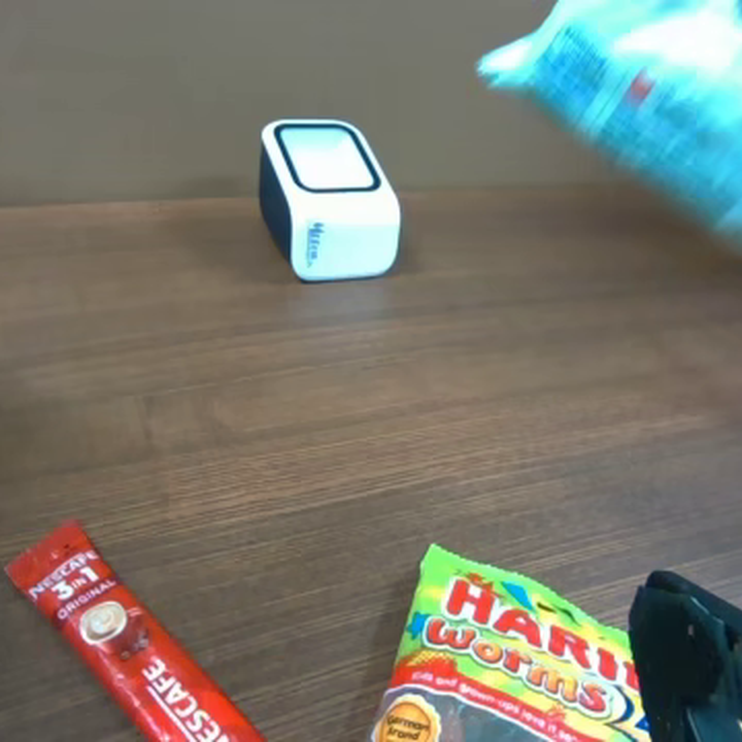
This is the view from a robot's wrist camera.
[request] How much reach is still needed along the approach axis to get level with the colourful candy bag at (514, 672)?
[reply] 3.8 inches.
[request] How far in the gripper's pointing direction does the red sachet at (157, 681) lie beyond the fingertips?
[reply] 3.8 inches.
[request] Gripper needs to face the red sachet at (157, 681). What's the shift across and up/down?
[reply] Left 2.1 inches; down 5.3 inches.
